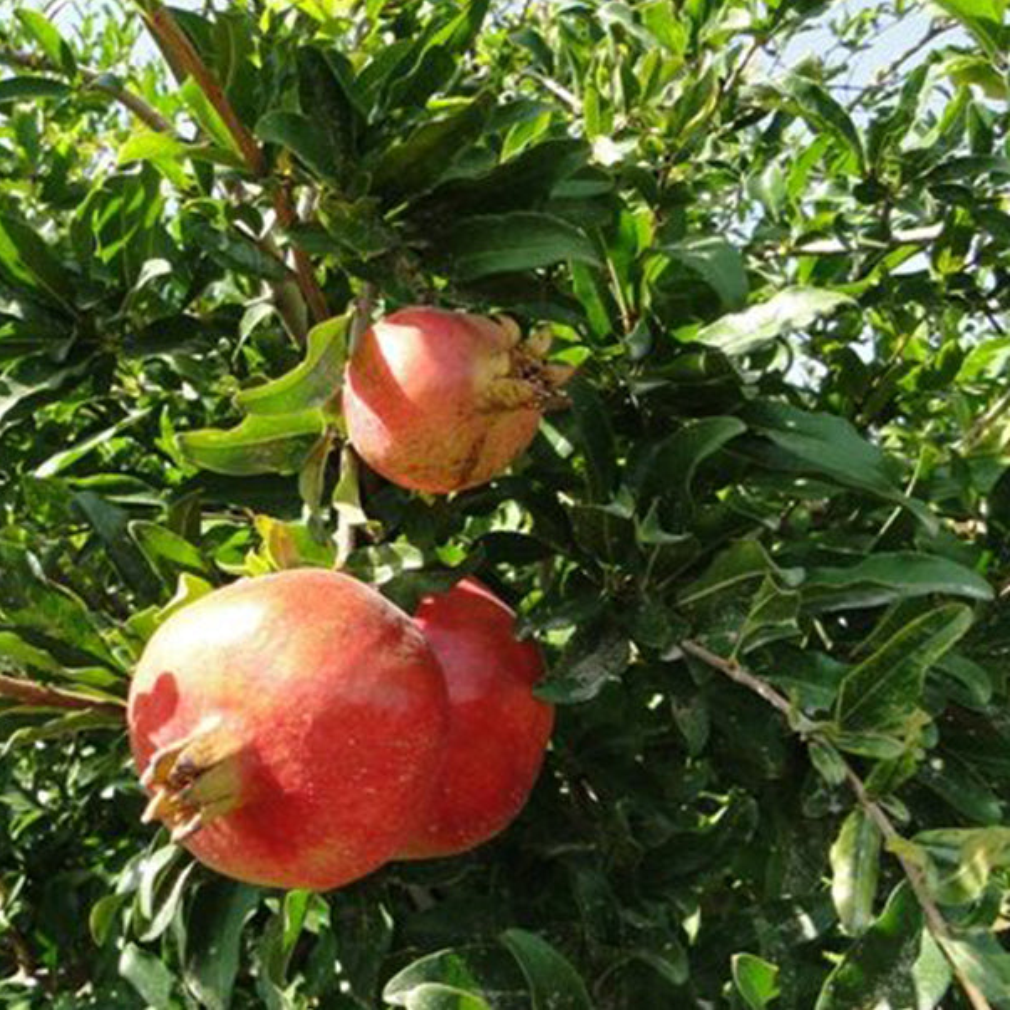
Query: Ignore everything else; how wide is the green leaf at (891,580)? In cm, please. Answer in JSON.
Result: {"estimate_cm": 1.6}
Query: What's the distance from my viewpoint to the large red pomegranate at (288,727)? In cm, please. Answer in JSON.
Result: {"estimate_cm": 60.2}
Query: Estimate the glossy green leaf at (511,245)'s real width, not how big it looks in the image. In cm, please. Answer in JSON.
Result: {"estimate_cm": 1.9}
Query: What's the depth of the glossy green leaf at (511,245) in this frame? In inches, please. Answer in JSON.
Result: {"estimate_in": 28.4}
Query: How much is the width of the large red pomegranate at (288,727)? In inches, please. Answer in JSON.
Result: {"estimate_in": 3.5}
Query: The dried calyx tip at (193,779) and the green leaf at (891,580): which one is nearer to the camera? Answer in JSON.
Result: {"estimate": "dried calyx tip"}
